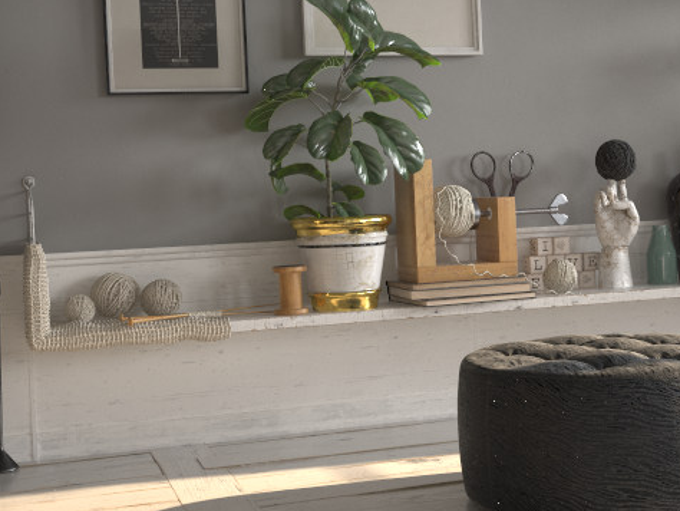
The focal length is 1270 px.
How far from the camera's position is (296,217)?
13.0 ft

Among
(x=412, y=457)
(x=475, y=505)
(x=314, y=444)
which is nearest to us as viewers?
(x=475, y=505)

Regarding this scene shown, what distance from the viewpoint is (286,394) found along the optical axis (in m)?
3.98

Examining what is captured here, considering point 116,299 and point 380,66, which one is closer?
point 116,299

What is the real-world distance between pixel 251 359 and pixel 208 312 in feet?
1.06

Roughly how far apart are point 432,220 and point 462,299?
0.83 ft

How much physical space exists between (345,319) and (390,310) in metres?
0.14

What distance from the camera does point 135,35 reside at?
3.80m

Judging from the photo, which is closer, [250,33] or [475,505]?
[475,505]

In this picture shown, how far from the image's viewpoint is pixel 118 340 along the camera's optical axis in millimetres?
3531

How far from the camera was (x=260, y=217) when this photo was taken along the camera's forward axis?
155 inches

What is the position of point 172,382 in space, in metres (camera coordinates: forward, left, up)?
(3.89, 0.50, -0.38)

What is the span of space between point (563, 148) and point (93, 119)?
1509 millimetres

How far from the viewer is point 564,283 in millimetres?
3916

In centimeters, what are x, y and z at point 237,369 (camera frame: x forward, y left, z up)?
(394, 31, -35)

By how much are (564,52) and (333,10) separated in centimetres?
98

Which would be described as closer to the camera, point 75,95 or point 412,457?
point 412,457

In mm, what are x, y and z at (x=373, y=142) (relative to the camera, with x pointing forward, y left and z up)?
(4018, -107, 357)

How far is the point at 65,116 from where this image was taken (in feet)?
12.4

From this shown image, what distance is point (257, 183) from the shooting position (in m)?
3.93

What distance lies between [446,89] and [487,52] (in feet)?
0.61

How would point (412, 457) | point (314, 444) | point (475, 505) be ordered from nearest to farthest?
1. point (475, 505)
2. point (412, 457)
3. point (314, 444)

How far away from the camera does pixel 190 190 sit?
12.7 ft
